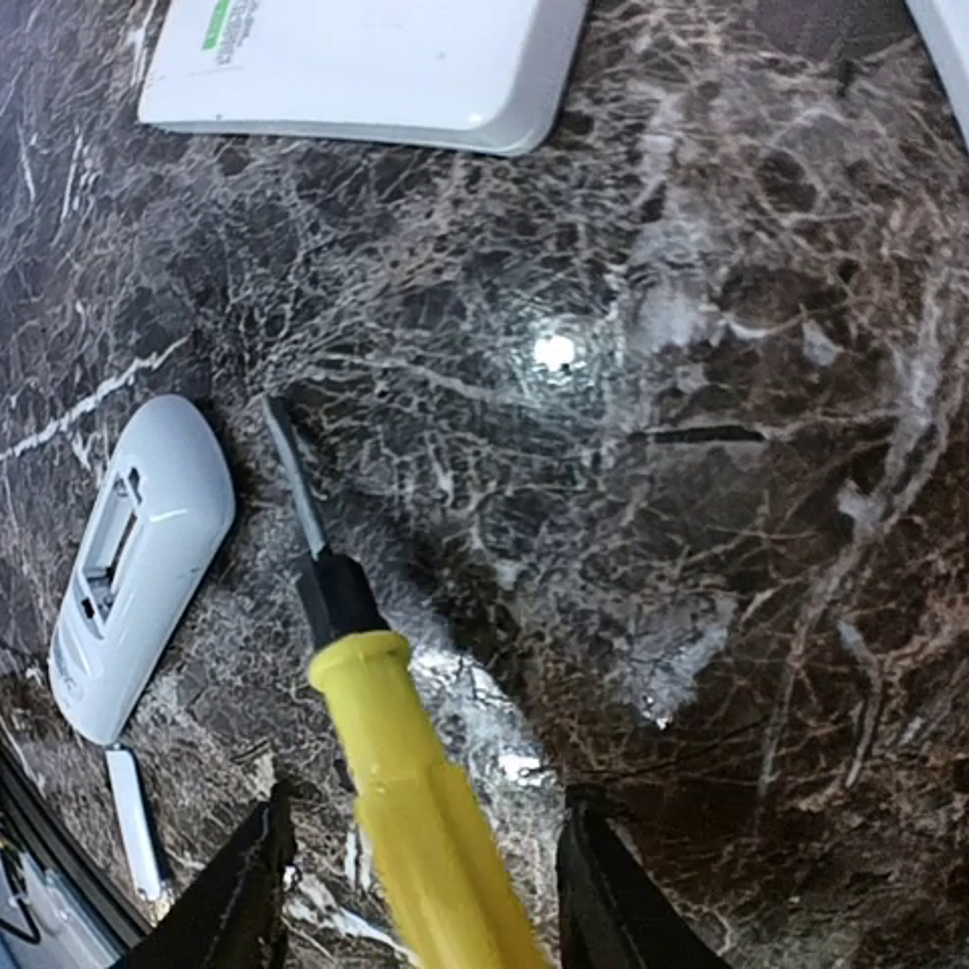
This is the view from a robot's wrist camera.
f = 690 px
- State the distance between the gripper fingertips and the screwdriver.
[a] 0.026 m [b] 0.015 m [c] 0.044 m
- [b]
